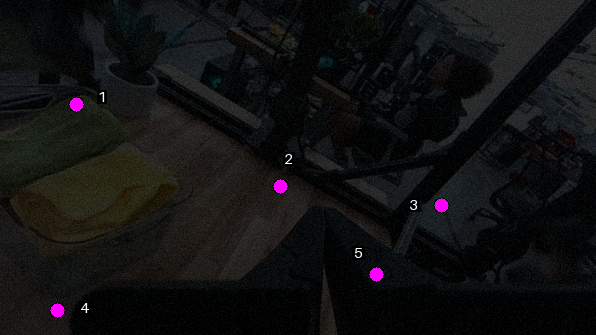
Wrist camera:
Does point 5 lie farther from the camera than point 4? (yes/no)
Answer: no
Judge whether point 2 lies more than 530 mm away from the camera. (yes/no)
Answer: yes
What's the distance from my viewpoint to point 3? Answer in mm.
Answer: ~3455 mm
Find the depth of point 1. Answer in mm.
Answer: ~413 mm
